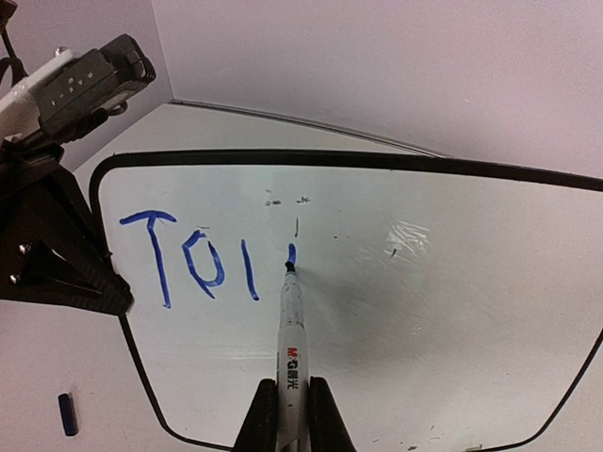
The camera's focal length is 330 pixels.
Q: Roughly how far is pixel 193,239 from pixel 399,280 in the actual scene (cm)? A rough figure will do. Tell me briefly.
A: distance from pixel 193,239 to pixel 399,280 is roughly 9 cm
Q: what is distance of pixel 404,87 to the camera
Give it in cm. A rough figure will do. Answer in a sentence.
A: The distance between the camera and pixel 404,87 comes out to 47 cm.
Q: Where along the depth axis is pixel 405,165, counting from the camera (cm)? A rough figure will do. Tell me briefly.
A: Measured from the camera, pixel 405,165 is 12 cm away.
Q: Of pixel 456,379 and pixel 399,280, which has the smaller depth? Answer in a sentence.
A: Of pixel 456,379 and pixel 399,280, the camera is closer to pixel 399,280.
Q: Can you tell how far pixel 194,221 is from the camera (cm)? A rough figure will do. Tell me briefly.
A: Looking through the camera, pixel 194,221 is about 14 cm away.
